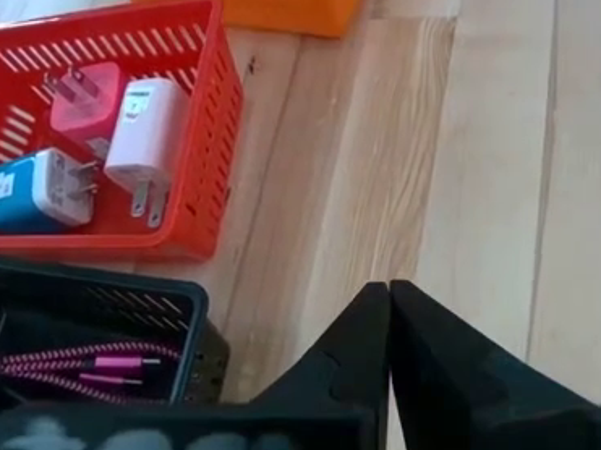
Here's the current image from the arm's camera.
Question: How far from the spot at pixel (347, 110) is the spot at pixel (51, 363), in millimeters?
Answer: approximately 162 millimeters

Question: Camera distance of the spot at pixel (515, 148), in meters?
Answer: approximately 0.210 meters

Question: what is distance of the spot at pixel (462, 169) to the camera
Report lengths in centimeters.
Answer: approximately 21.4 centimeters

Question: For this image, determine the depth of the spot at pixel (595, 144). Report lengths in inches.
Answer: approximately 7.8 inches

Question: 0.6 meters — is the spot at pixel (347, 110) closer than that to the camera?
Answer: yes

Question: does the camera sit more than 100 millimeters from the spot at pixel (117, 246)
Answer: yes

